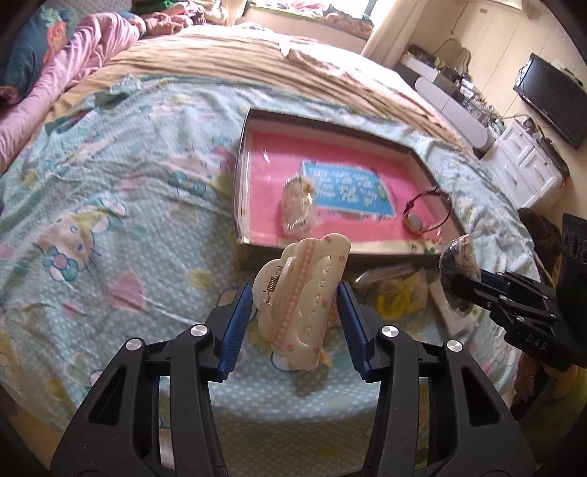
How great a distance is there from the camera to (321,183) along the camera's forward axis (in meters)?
0.272

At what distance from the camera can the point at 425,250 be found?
0.262m

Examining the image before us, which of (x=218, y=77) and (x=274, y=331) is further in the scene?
(x=218, y=77)

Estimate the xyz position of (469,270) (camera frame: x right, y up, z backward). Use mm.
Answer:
(140, -28, -137)

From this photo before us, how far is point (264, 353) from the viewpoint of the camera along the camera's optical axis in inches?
5.91

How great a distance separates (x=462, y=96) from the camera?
1.413m

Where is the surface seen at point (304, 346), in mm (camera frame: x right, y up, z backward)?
(5, -54, -99)

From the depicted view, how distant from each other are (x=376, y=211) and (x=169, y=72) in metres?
0.577

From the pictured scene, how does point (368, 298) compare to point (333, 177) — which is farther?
point (333, 177)

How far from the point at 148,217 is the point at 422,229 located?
1.065ft

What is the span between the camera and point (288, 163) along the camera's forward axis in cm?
28.2

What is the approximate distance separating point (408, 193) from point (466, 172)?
1.278 feet

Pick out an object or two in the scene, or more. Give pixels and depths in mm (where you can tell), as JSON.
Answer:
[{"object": "blue label", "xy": [347, 191], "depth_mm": 277}, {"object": "tray", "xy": [257, 121], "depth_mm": 295}, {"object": "small clear packet", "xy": [297, 209]}]

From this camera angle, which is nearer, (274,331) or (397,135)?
(274,331)

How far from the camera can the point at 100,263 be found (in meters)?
0.140

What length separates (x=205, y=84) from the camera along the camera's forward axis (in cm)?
38.3

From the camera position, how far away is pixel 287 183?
230 millimetres

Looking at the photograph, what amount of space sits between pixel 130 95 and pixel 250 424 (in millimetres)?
534
